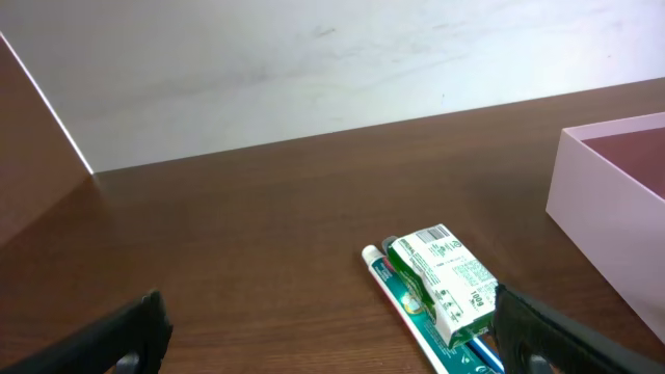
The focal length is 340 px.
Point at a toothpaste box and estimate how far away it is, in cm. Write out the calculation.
Position in the image: (447, 276)
Opposite edges: (416, 232), (485, 332)
Apparent span = sqrt((485 - 416)**2 + (332 - 232)**2) = 121 px
True span ~ 8.7 cm
Distance = focal length * true span / apparent span = 340 * 8.7 / 121 = 24.4 cm
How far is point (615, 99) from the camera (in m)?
0.529
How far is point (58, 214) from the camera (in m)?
0.558
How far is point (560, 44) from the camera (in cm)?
53.7
